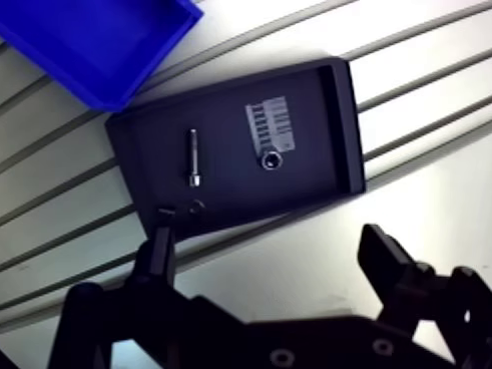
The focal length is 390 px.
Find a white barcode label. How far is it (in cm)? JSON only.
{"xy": [268, 120], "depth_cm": 33.2}
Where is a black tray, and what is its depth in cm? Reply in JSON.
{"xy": [331, 130], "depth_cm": 33.3}
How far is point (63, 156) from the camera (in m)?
0.353
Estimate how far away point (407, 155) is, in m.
0.353
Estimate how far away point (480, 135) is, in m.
0.332
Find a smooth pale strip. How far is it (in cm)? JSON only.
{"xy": [440, 201], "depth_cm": 36.0}
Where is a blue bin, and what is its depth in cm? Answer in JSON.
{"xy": [89, 41], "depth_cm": 30.7}
